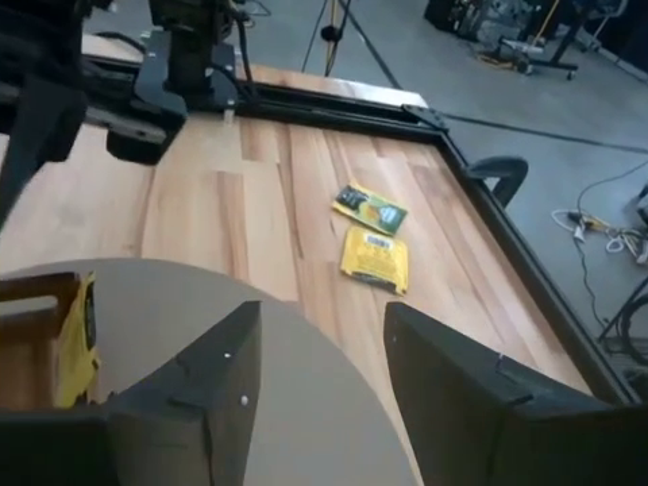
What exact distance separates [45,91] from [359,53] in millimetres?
3635

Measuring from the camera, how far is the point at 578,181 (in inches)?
110.06

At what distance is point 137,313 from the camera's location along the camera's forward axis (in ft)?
1.035

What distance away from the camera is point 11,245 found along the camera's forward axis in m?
0.328

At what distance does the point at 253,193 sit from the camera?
46.3 cm

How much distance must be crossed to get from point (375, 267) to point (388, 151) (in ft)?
0.799

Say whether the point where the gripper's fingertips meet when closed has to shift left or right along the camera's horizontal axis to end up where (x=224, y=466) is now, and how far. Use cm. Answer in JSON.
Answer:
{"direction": "left", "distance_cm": 1.7}

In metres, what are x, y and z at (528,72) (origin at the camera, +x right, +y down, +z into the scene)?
(1.913, -1.607, 4.277)

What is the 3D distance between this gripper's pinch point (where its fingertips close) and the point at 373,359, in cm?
25.6

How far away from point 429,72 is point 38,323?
3756 mm

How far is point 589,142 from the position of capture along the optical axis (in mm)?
3331

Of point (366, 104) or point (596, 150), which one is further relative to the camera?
point (596, 150)

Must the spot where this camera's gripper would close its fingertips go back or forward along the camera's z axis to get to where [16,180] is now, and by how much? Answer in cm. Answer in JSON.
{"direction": "forward", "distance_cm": 8.0}

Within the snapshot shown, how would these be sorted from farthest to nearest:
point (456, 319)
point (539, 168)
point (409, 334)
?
point (539, 168) → point (456, 319) → point (409, 334)

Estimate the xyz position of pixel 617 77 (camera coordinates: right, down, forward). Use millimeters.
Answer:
(3153, -1784, 4977)

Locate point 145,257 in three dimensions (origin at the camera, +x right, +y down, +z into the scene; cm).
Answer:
(-15.2, 1.2, 35.9)

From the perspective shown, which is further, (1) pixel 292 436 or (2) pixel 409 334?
(1) pixel 292 436

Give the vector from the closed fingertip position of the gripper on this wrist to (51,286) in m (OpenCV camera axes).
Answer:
(-0.161, 0.007, 0.134)

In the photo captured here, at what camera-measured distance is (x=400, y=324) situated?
9.8cm

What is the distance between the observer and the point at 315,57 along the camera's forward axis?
3098 mm

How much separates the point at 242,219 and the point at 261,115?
0.702 ft

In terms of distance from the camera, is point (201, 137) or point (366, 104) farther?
point (366, 104)

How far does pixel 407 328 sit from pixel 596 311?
2127 millimetres

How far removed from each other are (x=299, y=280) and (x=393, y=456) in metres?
0.161

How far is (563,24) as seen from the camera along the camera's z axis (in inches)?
174.27

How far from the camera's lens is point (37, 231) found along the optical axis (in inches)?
13.59

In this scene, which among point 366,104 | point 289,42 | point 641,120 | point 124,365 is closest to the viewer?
point 124,365
